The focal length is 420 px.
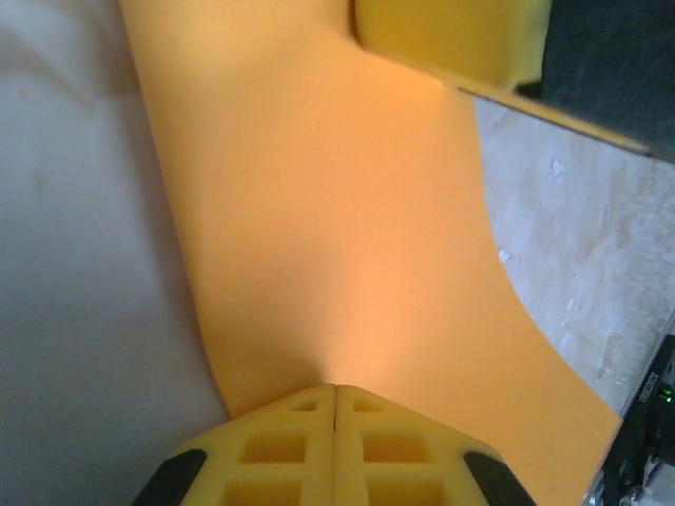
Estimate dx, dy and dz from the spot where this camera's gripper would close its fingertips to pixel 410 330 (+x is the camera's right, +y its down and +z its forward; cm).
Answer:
(2.1, -1.5, 1.7)

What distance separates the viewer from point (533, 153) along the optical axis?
150 millimetres

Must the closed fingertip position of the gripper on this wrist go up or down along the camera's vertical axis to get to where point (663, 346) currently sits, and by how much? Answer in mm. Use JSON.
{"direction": "down", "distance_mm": 53}

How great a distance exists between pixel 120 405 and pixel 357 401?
4.3 centimetres

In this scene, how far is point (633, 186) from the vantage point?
0.25 m

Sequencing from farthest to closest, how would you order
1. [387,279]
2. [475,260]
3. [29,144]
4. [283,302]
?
[475,260] → [387,279] → [283,302] → [29,144]

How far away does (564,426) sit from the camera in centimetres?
22.5

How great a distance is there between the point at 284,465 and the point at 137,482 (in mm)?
27

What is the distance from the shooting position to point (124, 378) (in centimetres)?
6.4

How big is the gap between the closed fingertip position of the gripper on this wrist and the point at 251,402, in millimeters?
22

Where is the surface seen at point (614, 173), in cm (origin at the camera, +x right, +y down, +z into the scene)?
(15.1, -4.4, 21.9)

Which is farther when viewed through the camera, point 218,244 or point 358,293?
point 358,293

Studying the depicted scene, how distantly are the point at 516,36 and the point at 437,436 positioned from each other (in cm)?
6.5

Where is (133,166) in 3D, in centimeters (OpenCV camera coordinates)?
(-2.9, -1.3, 6.1)

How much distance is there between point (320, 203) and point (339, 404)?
40 mm

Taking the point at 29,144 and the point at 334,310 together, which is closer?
the point at 29,144

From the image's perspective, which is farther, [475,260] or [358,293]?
[475,260]

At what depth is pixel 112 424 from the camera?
0.210 ft

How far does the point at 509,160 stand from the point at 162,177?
0.12 meters

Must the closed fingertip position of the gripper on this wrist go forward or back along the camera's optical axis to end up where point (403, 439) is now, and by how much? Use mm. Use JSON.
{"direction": "back", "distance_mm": 21}

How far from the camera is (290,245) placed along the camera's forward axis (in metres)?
0.08

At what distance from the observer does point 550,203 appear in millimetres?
166

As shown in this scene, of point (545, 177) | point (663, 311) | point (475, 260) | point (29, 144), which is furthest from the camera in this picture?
point (663, 311)

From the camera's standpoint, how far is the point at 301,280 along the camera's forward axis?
0.08 m

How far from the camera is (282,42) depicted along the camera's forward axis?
0.234 feet

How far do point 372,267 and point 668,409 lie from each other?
1.272 ft

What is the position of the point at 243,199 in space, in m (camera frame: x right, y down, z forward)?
(-0.015, -0.010, 0.071)
